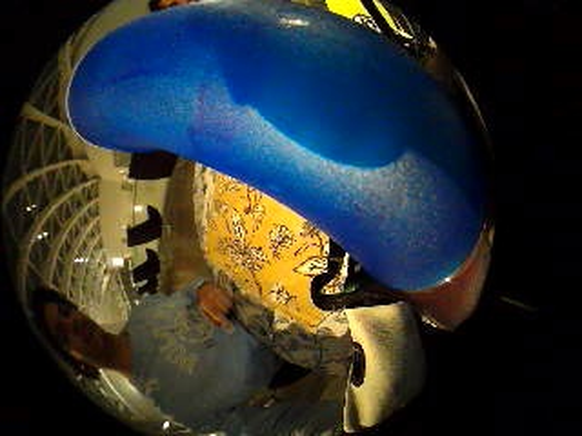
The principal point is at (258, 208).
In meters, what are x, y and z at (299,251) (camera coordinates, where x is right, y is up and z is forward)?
(0.066, -0.070, 0.217)

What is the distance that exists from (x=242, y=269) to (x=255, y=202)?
0.155 metres

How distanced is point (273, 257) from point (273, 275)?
3.5cm

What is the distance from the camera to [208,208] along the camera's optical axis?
0.419m

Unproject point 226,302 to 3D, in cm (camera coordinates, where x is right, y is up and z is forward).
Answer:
(-8.1, -24.1, 31.3)

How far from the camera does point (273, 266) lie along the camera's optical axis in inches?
9.73

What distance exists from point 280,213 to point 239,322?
1.028ft

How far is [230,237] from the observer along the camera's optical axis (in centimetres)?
33.8

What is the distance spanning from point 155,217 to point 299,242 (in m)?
3.004

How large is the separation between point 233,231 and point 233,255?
2.27 inches

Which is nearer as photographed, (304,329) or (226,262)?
(304,329)

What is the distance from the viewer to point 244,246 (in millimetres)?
304

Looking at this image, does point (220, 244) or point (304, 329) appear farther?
point (220, 244)

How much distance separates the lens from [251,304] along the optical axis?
27.8cm

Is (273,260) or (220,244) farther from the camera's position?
(220,244)

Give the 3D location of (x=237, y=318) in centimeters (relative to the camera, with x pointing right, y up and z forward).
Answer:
(-5.6, -29.6, 31.2)

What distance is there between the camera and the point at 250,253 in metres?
0.290

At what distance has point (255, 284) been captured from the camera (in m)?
0.273

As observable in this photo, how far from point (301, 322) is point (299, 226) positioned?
176mm

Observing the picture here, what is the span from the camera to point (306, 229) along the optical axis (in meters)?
0.213

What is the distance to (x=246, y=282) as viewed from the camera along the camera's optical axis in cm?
29.2
